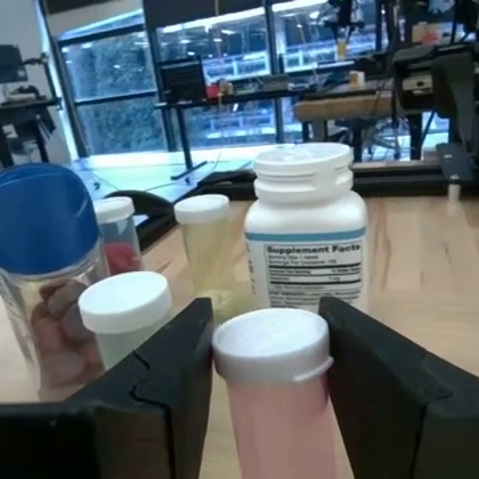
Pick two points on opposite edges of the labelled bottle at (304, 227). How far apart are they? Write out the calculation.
True size ≈ 4.8 cm
Edge pixels: (244, 227), (365, 227)
Apparent size = 365 − 244 = 121 px
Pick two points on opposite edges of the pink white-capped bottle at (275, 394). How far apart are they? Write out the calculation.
True size ≈ 2.1 cm
Edge pixels: (229, 396), (326, 392)
Apparent size = √((326 − 229)² + (396 − 392)²) = 97 px
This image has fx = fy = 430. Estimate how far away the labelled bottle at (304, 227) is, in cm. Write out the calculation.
Distance = focal length × true size ÷ apparent size = 430 × 4.8 ÷ 121 = 17.1 cm
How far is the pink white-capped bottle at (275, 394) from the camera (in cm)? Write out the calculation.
Distance = focal length × true size ÷ apparent size = 430 × 2.1 ÷ 97 = 9.3 cm
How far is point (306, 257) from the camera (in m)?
0.17
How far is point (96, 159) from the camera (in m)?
4.68
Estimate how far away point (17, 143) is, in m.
3.56
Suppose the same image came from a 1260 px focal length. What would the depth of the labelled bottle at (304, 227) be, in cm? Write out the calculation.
Distance = focal length × true size ÷ apparent size = 1260 × 4.8 ÷ 121 = 50.0 cm
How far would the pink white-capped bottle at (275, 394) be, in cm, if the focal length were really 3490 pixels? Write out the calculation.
Distance = focal length × true size ÷ apparent size = 3490 × 2.1 ÷ 97 = 75.6 cm
